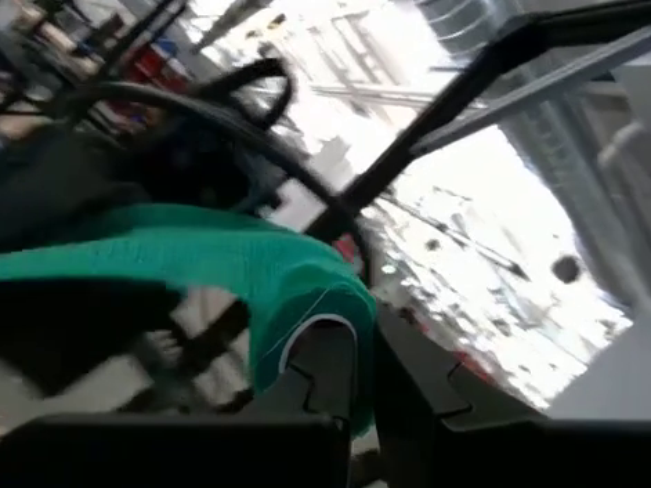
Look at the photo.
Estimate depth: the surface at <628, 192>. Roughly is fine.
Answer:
2.2 m
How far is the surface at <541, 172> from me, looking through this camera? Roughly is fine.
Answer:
2.8 m
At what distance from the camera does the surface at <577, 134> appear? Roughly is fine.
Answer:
2.6 m
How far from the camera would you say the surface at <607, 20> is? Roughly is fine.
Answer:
0.5 m
